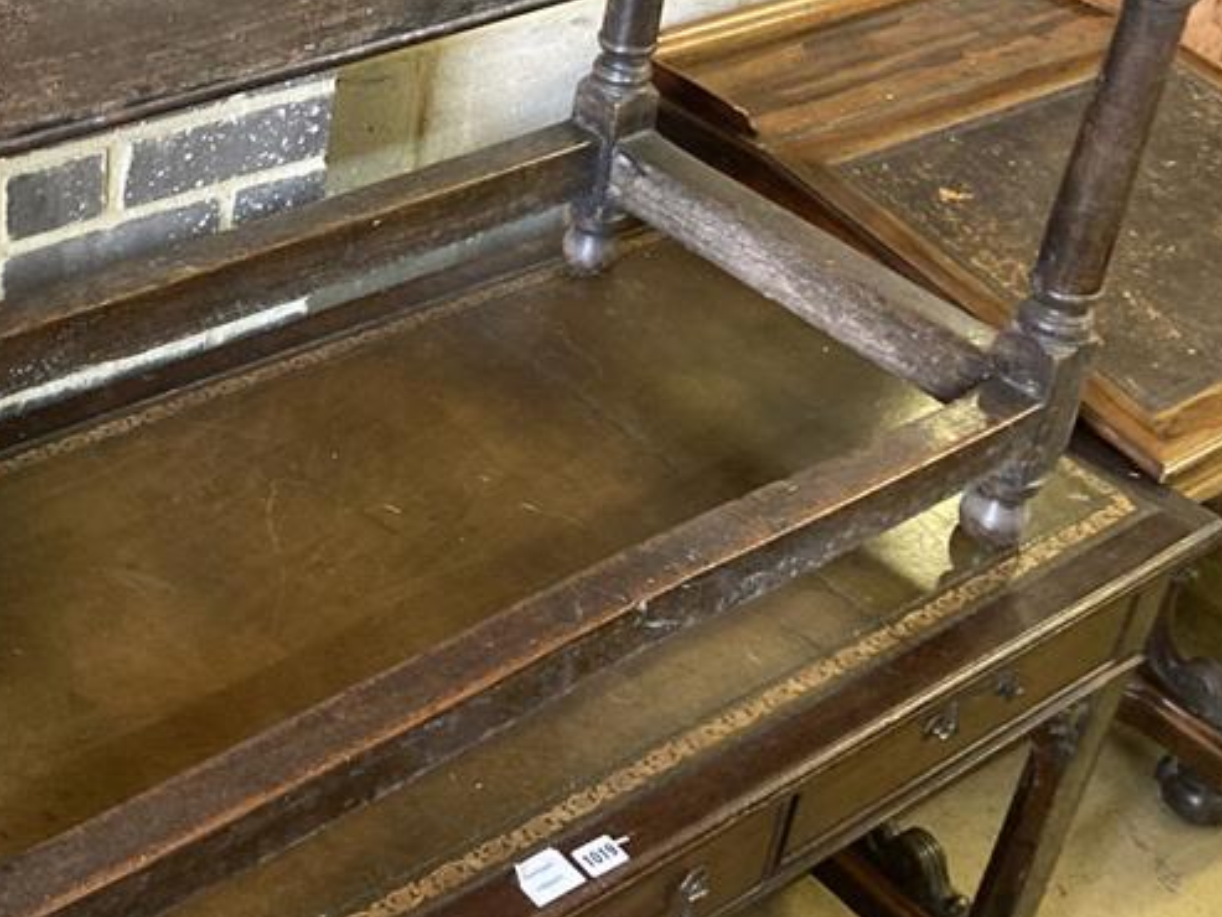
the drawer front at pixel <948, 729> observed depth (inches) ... 84.1
